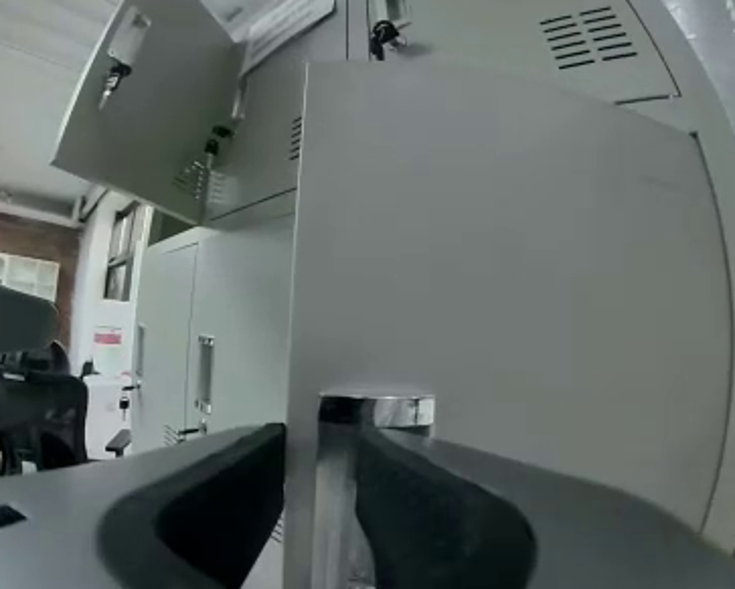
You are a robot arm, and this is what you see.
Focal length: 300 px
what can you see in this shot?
there are grey metal lockers with handles and keys, dark gripper fingers, a black office chair and a window.
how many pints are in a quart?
there are 2 pints in a quart.
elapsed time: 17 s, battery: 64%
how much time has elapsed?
17 s
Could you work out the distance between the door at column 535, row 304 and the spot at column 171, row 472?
13.9 cm
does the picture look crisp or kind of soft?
a bit soft and grainy
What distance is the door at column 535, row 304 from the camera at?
12.2 cm
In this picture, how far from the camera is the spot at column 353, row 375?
12.0 cm
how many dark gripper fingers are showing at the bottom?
there are two gripper fingers.
